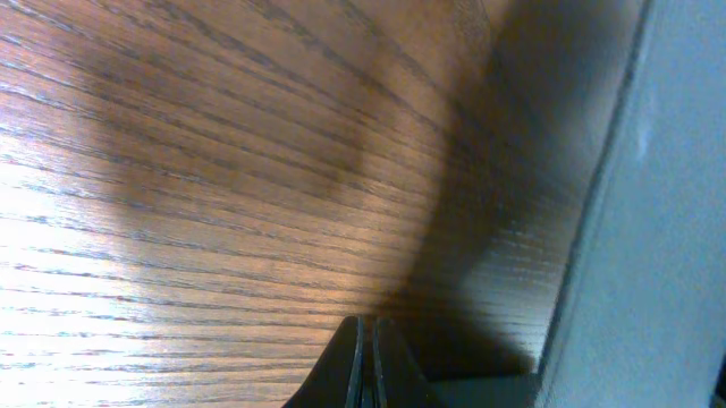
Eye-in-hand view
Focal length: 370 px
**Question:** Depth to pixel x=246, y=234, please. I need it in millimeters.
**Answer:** About 112 mm.

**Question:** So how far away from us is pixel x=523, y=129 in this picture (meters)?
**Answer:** Its depth is about 0.168 m.

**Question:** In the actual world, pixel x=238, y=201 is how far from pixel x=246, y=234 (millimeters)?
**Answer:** 11 mm or so.

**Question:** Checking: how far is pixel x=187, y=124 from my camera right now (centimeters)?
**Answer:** Depth: 9.4 cm.

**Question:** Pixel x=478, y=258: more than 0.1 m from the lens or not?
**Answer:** Yes

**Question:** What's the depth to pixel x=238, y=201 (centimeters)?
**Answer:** It's 10.8 cm away.

